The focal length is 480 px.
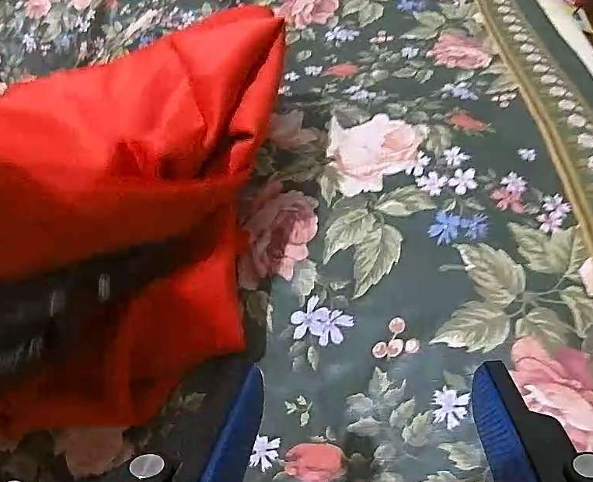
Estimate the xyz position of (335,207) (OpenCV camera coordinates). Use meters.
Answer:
(0.019, -0.016, 0.238)

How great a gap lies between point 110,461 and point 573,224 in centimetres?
22.6

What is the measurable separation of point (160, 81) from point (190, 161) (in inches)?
2.00

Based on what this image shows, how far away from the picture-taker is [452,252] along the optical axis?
0.198 metres

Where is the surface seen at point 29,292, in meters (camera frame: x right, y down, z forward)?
(-0.079, 0.014, 0.124)

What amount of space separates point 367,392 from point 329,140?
5.78 inches

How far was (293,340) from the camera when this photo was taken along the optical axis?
0.206 meters

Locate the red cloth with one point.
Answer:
[106, 146]

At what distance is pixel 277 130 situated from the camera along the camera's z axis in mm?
280

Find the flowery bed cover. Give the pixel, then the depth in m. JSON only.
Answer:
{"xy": [533, 224], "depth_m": 0.194}

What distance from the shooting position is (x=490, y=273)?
185mm

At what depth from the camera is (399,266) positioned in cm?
20.5

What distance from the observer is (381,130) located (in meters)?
0.261

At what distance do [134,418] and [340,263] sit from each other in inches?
4.47

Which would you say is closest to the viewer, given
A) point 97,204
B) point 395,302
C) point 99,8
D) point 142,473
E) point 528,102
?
point 142,473

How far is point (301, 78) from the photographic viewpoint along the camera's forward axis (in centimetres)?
34.3

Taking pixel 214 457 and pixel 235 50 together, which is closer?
pixel 214 457

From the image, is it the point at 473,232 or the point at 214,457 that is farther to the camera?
the point at 473,232

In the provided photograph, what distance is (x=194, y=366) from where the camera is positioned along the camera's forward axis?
0.637ft
